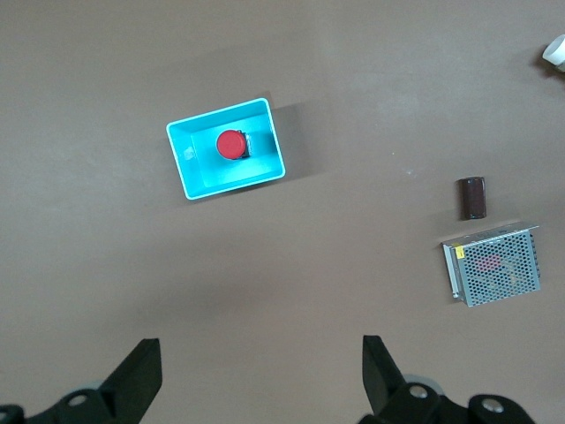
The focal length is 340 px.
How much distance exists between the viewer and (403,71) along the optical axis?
504 mm

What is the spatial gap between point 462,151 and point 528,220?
15.3 cm

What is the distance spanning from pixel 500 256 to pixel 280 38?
46.3cm

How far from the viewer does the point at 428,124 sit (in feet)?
1.687

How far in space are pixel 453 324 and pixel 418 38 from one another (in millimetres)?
453

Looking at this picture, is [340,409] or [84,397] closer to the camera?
[84,397]

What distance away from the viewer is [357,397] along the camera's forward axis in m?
0.594

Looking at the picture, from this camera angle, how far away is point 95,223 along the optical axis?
564 mm

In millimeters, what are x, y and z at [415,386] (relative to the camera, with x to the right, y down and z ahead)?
(41, 54, 108)

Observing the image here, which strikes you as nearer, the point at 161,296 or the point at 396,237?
the point at 396,237

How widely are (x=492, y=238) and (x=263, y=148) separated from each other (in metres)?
0.370

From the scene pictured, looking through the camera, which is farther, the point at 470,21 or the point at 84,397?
the point at 470,21

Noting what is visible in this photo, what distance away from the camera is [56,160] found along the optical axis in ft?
1.804

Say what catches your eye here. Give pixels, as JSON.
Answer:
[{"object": "white fitting", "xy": [556, 51]}]

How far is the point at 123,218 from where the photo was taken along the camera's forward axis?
0.560m

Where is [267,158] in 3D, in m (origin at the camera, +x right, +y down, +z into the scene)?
(-0.028, -0.089, 0.533)

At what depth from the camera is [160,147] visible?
1.768 feet

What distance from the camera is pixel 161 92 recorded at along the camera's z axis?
0.525 m
